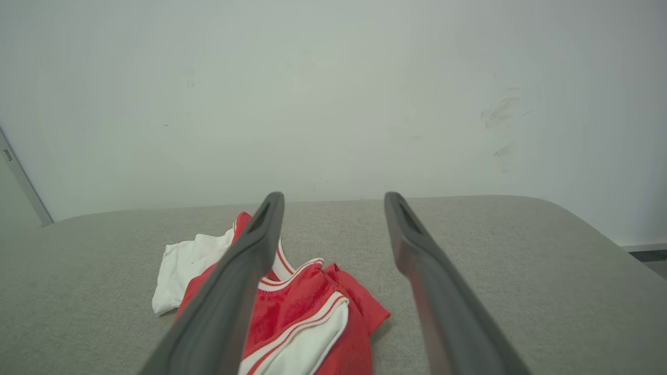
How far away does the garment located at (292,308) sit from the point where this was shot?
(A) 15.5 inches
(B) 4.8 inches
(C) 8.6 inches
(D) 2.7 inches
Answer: C
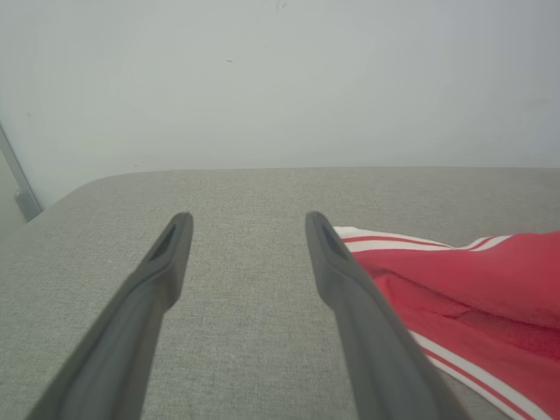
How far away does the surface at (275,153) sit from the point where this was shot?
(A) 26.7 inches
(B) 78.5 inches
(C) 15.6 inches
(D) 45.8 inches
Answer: A
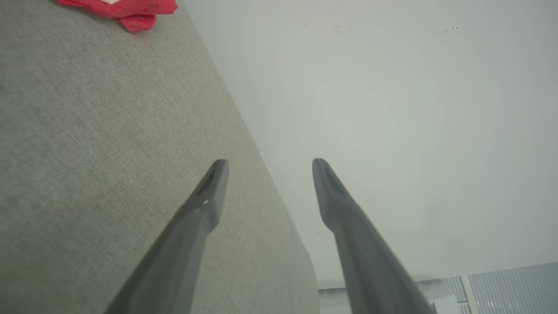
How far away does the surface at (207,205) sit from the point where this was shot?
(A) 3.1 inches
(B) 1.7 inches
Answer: A
